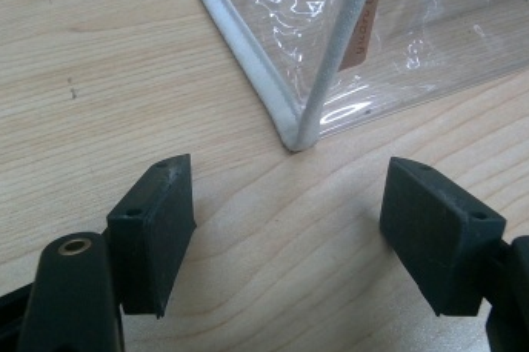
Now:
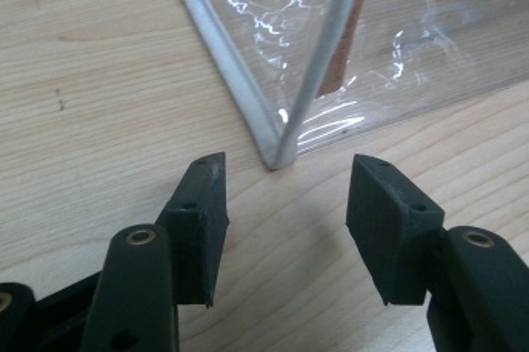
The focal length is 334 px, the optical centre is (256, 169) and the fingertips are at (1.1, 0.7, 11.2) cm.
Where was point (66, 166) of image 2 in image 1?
[79, 154]
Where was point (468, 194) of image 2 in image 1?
[506, 173]
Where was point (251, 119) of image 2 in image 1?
[269, 101]
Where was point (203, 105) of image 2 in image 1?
[219, 89]
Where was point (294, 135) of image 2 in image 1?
[316, 114]
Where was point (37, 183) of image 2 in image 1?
[49, 171]
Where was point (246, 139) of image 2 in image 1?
[265, 122]
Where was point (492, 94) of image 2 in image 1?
[524, 70]
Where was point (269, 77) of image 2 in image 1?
[287, 60]
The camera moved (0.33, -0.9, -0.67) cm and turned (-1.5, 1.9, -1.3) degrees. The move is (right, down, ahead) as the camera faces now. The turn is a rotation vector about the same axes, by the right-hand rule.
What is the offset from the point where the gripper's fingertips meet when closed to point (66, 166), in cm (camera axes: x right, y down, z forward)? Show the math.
Same point in image 1: (79, 154)
Lens distortion: small
Without the rotation = (79, 154) rotated by (1.5, -1.9, 1.3) degrees = (65, 141)
Parallax in y = 141 - 166 = -25 px
Pixels from centre = 141 - 169 = -28 px
Depth = (focal length × move down - pixels from centre × move ahead) / parallax = (334 × (-0.9) - (-28) × (-0.67)) / (-25) = (-300.6 - 18.76) / (-25) = -319.36 / (-25) = 12.8 cm
Right of the camera = (x - centre x) × depth / focal length = (66 - 256) × 12.8 / 334 = -7.3 cm
Down from the camera = (y - centre y) × depth / focal length = (166 - 169) × 12.8 / 334 = -0.1 cm
Offset = (right, down, depth) - fingertips = (-7.3, -0.1, 12.8) - (1.1, 0.7, 11.2) = (-8.4, -0.8, 1.6) cm
Between the fingers? no
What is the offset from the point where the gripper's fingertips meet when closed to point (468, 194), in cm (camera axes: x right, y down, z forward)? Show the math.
Same point in image 1: (506, 173)
Lens distortion: small
Without the rotation = (506, 173) rotated by (1.5, -1.9, 1.3) degrees = (489, 170)
Parallax in y = 170 - 194 = -24 px
Pixels from centre = 170 - 169 = 1 px
Depth = (focal length × move down - pixels from centre × move ahead) / parallax = (334 × (-0.9) - 1 × (-0.67)) / (-24) = (-300.6 - (-0.67)) / (-24) = -299.93 / (-24) = 12.5 cm
Right of the camera = (x - centre x) × depth / focal length = (468 - 256) × 12.5 / 334 = 7.9 cm
Down from the camera = (y - centre y) × depth / focal length = (194 - 169) × 12.5 / 334 = 0.9 cm
Offset = (right, down, depth) - fingertips = (7.9, 0.9, 12.5) - (1.1, 0.7, 11.2) = (6.8, 0.2, 1.3) cm
Between the fingers? no
